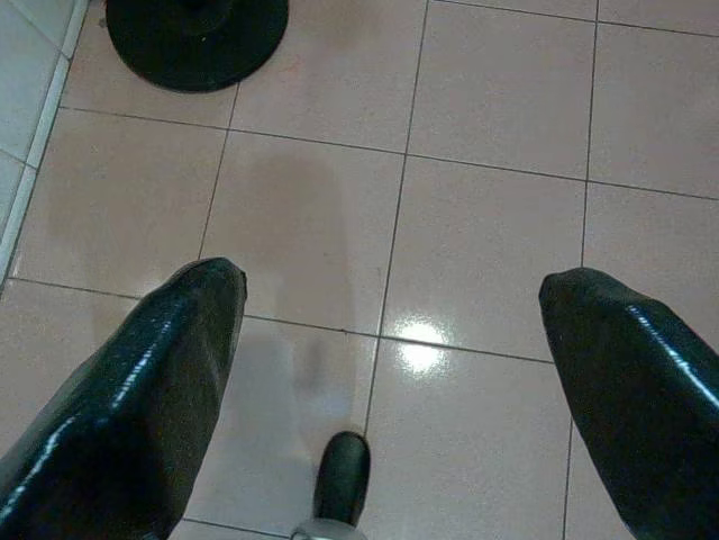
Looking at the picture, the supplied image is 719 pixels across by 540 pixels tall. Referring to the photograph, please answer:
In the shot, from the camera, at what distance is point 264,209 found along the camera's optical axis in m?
0.715

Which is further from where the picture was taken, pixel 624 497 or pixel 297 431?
pixel 297 431

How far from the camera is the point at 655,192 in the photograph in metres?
0.735

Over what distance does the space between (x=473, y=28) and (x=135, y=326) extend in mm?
855

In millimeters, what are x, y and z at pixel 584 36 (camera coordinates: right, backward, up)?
(391, -785, 395)

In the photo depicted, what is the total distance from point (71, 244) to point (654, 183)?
929 mm

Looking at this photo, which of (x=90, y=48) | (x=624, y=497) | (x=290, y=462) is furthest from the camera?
(x=90, y=48)

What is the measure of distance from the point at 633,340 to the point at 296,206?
67.2 cm

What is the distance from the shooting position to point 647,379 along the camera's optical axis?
0.066 metres

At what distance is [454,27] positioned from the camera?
2.550 ft

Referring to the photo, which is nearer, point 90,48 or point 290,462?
point 290,462

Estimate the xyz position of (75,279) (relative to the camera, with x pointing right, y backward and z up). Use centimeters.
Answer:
(-43.0, -68.8, -2.2)

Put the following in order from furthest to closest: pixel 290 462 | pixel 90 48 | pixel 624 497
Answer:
pixel 90 48 > pixel 290 462 > pixel 624 497

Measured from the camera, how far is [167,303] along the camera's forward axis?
0.230ft

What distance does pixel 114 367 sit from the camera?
58 millimetres

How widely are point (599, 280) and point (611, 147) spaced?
2.575 feet

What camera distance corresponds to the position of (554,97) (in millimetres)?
760

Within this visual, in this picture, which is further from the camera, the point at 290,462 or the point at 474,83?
the point at 474,83

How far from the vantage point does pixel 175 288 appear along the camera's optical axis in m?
0.075

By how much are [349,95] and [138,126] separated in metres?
0.347

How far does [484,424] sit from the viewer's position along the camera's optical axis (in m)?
0.657

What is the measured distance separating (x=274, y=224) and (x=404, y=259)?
0.210m

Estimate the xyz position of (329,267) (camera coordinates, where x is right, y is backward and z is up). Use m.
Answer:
(-0.046, -0.700, -0.003)
